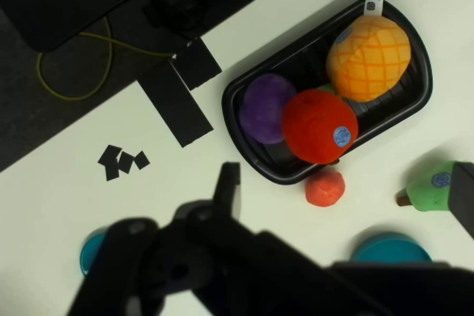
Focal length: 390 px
* **distant one of the red plush at (319,121), the black tray:** the black tray
* **object width the red plush at (319,121):** 7.6 centimeters
